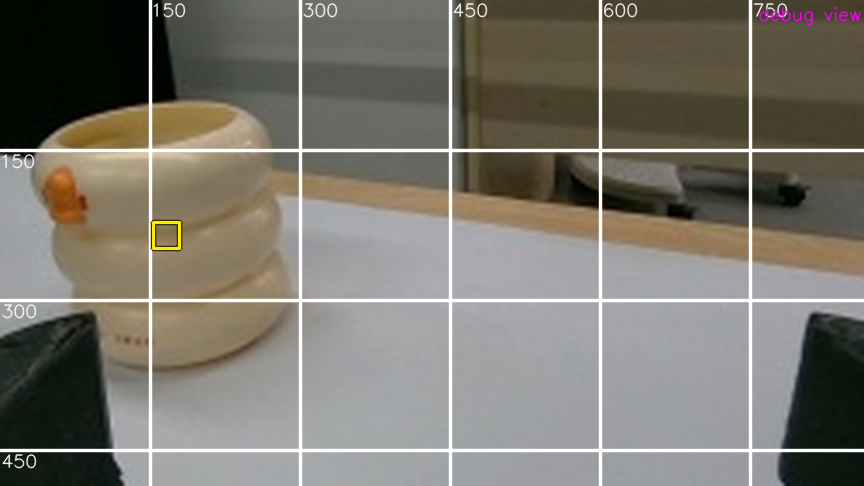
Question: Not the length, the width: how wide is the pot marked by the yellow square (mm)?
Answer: 97mm

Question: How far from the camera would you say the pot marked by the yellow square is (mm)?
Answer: 302mm

